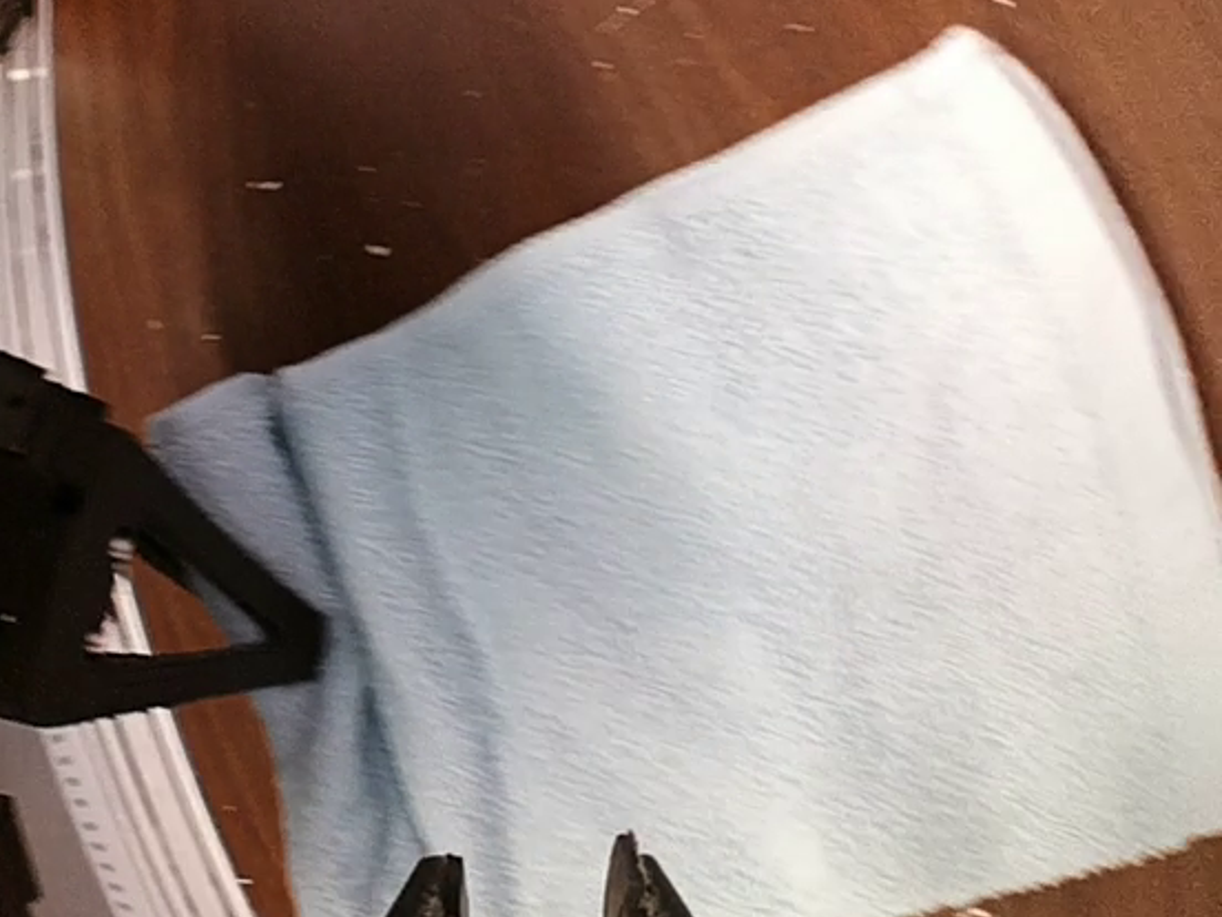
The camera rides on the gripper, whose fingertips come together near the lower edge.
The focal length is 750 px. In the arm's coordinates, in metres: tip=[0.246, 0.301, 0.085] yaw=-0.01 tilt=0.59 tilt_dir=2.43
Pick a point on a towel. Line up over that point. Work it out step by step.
Towel: at (762, 530)
Going straight down, the gripper lands at: (675, 734)
Offset right in the picture ≈ 0.017 m
Offset up in the picture ≈ 0.043 m
Picture right, in the arm's axes = (cos(yaw), sin(yaw)) = (cos(-0.01), sin(-0.01)) = (1.000, -0.010)
Picture up, in the arm's axes = (-sin(yaw), cos(yaw)) = (0.010, 1.000)
Move = offset right · picture right + offset up · picture up = 0.017 · (1.000, -0.010) + 0.043 · (0.010, 1.000) = (0.017, 0.043) m
New position = tip + move = (0.246, 0.301) + (0.017, 0.043) = (0.263, 0.344) m
Length of the move = √(0.017² + 0.043²) = 0.046 m
Lined up before the move (within 0.02 m)? 0.046 ≥ 0.02, so no
